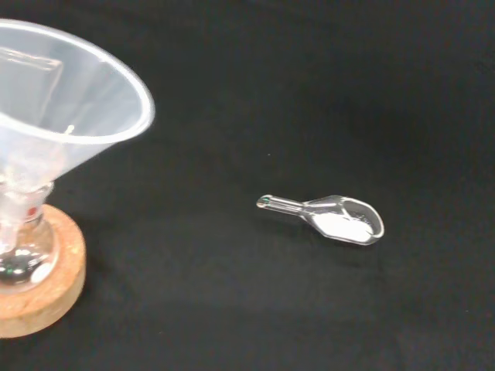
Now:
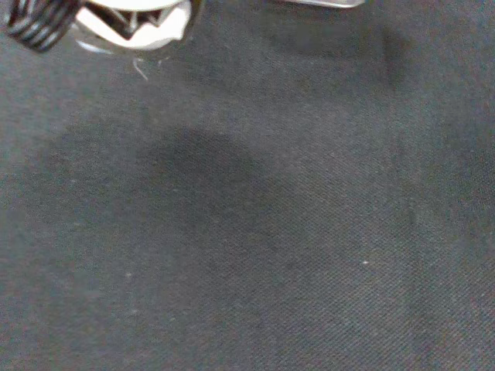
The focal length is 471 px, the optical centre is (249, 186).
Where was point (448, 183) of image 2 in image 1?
[407, 323]
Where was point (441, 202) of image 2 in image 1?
[405, 331]
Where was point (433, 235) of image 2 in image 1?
[403, 344]
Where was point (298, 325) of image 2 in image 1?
out of view
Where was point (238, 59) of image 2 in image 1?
[322, 263]
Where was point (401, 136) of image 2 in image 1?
[388, 302]
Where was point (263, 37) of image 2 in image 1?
[330, 254]
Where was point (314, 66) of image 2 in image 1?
[352, 268]
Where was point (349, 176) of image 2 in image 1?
[371, 318]
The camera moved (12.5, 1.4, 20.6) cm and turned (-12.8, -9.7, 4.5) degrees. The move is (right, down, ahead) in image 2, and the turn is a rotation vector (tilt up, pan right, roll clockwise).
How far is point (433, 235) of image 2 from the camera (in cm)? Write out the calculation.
In image 1: (403, 344)
Lens distortion: small
Without the rotation = (403, 344) rotated by (12.8, 9.7, -4.5) degrees = (496, 225)
Disparity in x = 496 - 433 = 63 px
Pixels from centre = 496 - 249 = 247 px
Depth = (focal length · move right - pixels from centre · move ahead) / disparity = (471 · 12.5 - 247 · 20.6) / 63 = (5887.5 - 5088.2) / 63 = 799.3 / 63 = 12.7 cm
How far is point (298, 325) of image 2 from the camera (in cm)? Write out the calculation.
In image 1: out of view, so can't triangulate
Estimated depth ≈ 12.0 cm
